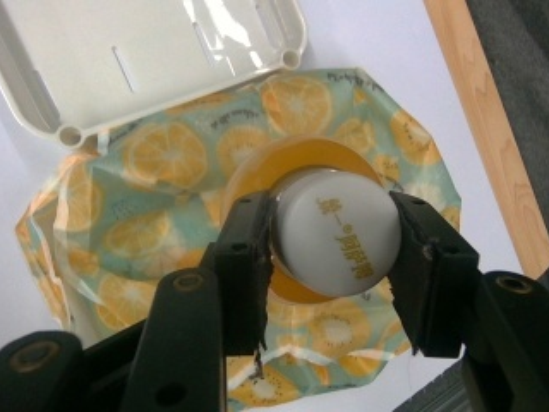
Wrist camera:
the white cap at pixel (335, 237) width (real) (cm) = 3.1
